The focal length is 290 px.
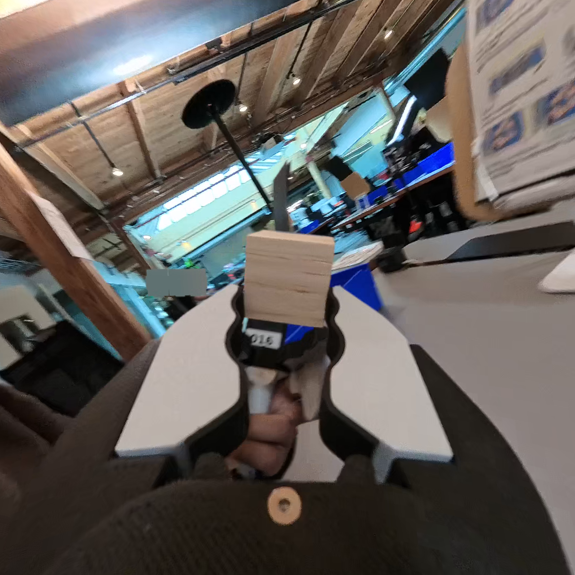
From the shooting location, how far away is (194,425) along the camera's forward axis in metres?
0.07

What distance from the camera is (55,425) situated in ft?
1.04

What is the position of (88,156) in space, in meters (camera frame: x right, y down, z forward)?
(-2.931, -1.898, 4.414)

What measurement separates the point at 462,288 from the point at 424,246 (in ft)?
1.22

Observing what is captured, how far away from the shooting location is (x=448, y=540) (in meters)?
0.04

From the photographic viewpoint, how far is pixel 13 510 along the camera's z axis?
8.37 inches

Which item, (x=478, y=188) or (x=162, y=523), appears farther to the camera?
(x=478, y=188)

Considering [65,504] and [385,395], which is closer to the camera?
[65,504]

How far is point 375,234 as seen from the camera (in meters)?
3.62

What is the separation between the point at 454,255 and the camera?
2.222 feet

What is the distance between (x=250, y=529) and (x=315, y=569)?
0.037ft

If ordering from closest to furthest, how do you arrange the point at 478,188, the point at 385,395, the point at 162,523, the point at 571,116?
1. the point at 162,523
2. the point at 385,395
3. the point at 571,116
4. the point at 478,188

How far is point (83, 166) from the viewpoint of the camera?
4581mm

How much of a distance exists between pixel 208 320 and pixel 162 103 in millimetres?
5315

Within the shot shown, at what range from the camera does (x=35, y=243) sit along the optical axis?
5.428 feet

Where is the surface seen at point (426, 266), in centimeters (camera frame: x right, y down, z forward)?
(34.0, -4.6, 71.5)

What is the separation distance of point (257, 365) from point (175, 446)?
192mm

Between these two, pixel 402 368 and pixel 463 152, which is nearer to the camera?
pixel 402 368

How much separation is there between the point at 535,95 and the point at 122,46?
8.466 feet

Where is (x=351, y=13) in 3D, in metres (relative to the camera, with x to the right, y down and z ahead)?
(0.985, -4.189, 4.787)

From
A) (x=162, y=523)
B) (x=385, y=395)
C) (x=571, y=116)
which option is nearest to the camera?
(x=162, y=523)

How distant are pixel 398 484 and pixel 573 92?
0.41m

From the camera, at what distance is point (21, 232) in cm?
164.0
